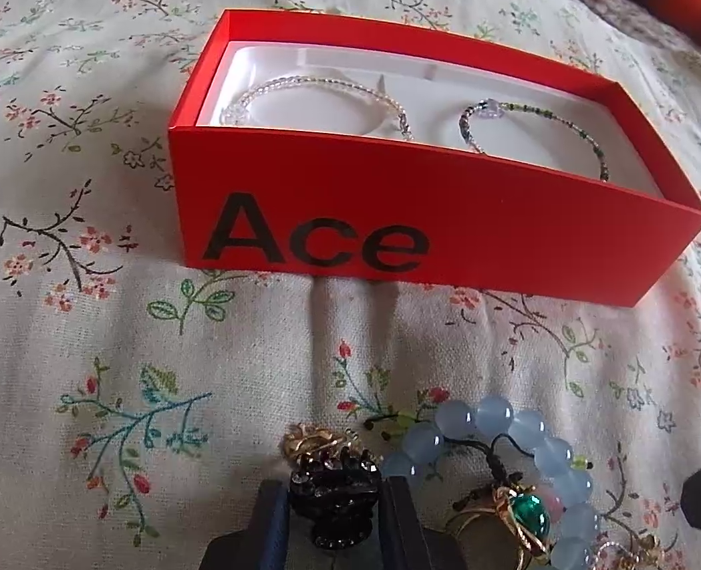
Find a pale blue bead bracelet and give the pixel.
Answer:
[530, 437]

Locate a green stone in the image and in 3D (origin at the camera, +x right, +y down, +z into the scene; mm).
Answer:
[527, 514], at (45, 56, 107)

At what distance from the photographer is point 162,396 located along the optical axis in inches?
5.16

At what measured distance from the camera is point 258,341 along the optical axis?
0.150m

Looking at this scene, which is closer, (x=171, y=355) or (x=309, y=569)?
(x=309, y=569)

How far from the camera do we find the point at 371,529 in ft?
0.393

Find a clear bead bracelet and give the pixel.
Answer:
[325, 87]

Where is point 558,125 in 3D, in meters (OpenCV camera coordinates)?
(0.087, -0.070, 0.188)

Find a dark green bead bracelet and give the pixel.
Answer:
(538, 109)

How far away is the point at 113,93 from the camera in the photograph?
0.218 meters

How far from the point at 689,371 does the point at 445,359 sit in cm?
11.8

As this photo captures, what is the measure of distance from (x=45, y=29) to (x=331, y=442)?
0.368 meters

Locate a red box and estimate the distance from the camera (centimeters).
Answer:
[438,230], 15.4 centimeters

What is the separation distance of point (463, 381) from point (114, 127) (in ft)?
0.589

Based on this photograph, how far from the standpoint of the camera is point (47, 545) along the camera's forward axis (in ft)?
0.318

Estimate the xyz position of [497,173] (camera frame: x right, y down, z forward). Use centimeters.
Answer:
(4.2, -3.3, 13.4)

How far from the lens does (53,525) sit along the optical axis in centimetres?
10.1

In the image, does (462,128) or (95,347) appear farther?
(462,128)

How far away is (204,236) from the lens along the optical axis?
0.502 feet

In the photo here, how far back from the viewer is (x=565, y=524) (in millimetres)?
115

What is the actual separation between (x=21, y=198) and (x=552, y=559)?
219 millimetres

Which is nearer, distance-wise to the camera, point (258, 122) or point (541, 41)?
point (258, 122)
